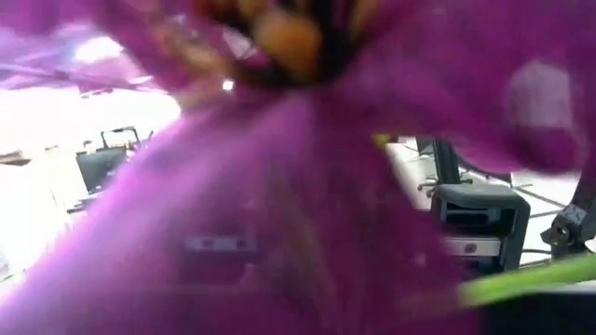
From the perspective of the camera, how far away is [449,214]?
0.500 ft

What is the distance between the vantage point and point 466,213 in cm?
15.0

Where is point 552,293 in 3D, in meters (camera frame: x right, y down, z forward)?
(0.029, 0.014, 0.035)

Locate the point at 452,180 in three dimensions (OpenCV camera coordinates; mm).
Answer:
(322, 23, 639)

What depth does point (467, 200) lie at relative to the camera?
0.479ft

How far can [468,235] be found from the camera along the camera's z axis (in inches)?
5.97

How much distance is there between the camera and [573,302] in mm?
35

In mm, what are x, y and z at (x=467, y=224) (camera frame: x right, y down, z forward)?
(84, 27, 152)

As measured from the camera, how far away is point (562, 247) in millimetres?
686

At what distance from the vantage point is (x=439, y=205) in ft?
0.50

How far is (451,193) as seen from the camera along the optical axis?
150 millimetres

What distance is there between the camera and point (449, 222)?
6.07 inches
